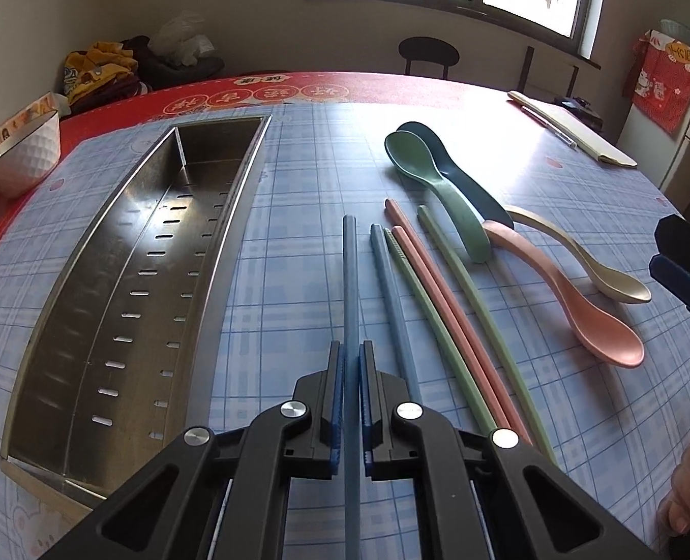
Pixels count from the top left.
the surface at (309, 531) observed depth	3.6 in
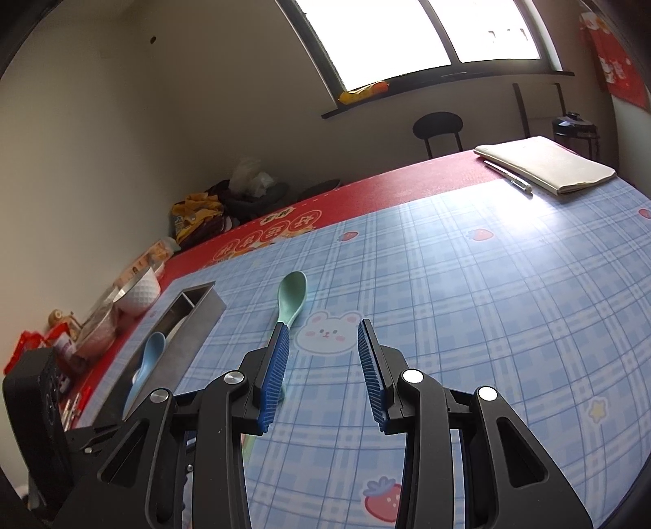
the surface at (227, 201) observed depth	42.4 in
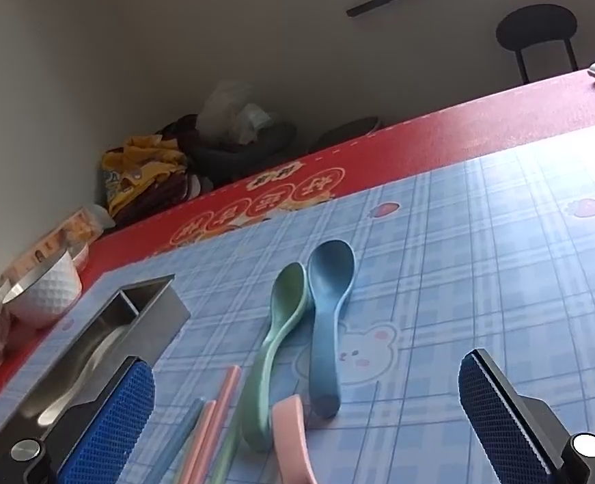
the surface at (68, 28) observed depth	43.9 in
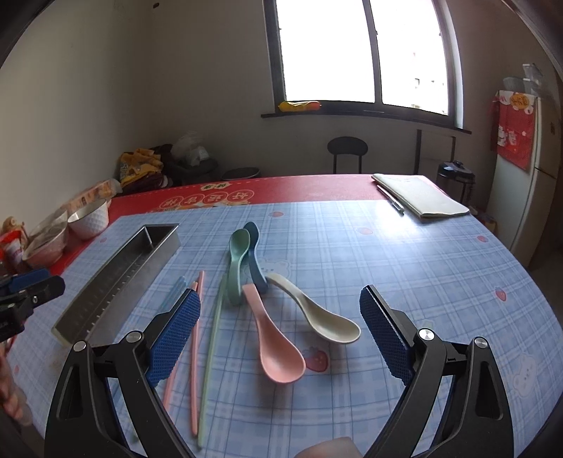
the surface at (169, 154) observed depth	42.6 in
